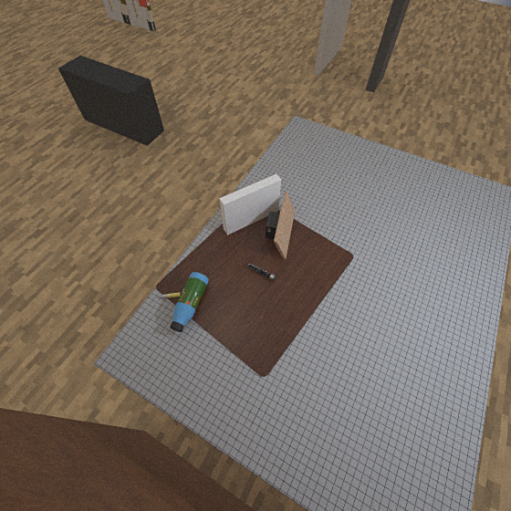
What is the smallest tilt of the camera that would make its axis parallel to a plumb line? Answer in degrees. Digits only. 32
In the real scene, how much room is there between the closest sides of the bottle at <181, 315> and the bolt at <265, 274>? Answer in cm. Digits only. 10.8
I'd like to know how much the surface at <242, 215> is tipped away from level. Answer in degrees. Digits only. 90
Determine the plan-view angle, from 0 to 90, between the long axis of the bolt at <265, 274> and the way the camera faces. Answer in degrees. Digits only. 59
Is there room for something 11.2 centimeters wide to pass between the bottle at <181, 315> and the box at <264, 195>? Yes.
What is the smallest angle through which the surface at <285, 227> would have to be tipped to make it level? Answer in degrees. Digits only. 68
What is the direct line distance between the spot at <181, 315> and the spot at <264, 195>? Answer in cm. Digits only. 37.4
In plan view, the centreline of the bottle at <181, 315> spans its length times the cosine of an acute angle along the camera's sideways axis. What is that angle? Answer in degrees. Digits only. 72
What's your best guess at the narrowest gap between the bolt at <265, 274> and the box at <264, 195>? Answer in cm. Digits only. 11.8
